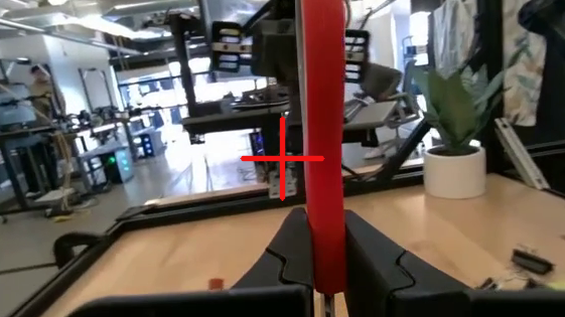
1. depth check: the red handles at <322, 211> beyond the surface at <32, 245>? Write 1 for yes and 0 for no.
0
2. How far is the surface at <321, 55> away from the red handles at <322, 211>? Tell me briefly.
1.5 inches or so.
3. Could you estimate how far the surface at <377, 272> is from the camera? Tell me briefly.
The camera is 2.5 inches from the surface at <377, 272>.
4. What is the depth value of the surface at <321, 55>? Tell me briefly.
Depth: 3.0 inches.
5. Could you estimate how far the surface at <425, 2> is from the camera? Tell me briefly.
Around 158.7 inches.
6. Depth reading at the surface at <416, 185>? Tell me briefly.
23.5 inches from the camera.
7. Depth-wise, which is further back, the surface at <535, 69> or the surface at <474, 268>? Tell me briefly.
the surface at <535, 69>
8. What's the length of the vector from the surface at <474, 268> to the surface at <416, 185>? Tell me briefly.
Approximately 10.6 inches.
